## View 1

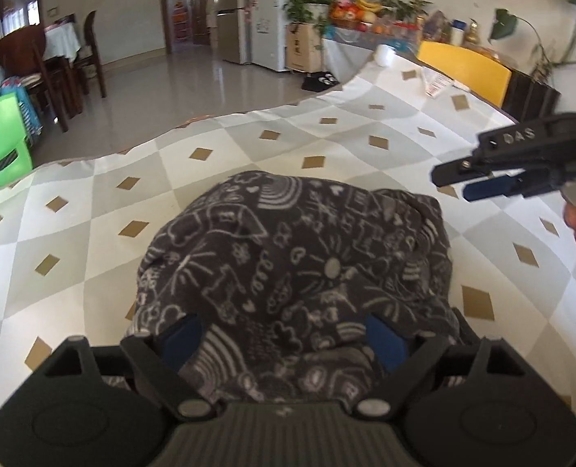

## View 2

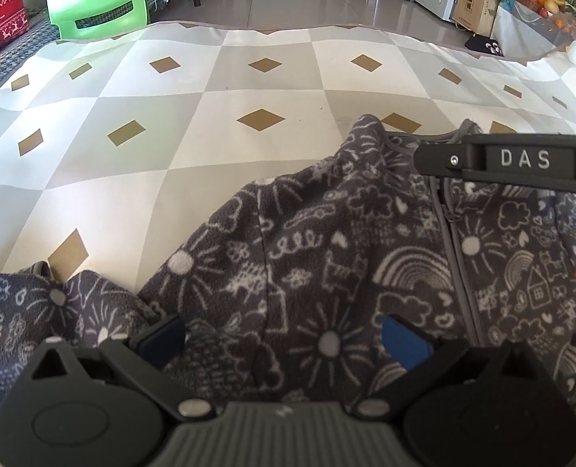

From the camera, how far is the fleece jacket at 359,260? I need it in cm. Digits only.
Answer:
20.0
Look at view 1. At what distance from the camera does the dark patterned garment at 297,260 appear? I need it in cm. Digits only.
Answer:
23.9
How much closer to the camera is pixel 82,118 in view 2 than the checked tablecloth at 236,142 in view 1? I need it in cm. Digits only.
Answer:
31.8
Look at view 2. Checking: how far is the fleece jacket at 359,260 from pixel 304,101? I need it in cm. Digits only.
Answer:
26.6
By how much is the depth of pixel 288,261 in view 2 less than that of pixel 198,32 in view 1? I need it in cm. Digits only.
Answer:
348.8
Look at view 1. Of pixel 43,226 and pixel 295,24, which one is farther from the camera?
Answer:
pixel 295,24
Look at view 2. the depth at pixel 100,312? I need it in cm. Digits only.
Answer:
16.3
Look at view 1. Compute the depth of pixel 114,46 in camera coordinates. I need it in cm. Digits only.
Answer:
308.5
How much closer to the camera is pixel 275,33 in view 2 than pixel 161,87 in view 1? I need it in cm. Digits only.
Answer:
155.2
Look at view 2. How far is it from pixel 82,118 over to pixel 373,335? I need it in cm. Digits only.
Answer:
45.8
